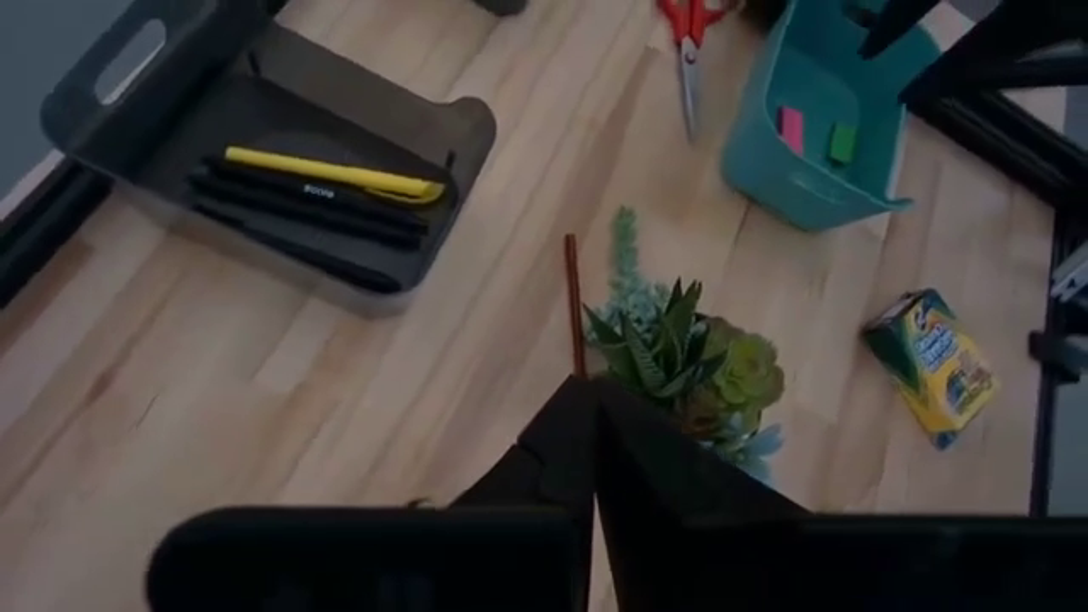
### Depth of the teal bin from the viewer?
53.0 centimetres

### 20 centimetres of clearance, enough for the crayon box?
yes

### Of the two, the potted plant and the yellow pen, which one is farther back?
the yellow pen

